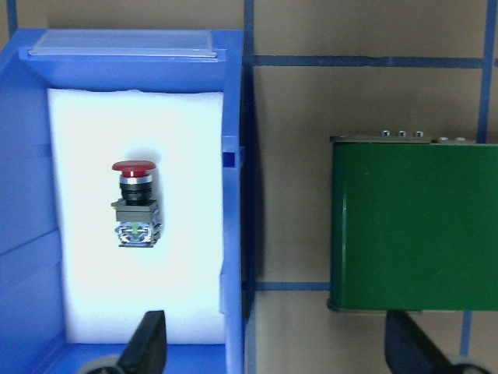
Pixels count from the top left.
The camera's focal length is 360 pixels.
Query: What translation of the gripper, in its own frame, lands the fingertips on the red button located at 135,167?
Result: 11.5 cm left; 5.7 cm up; 16.5 cm forward.
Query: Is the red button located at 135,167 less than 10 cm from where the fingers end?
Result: No.
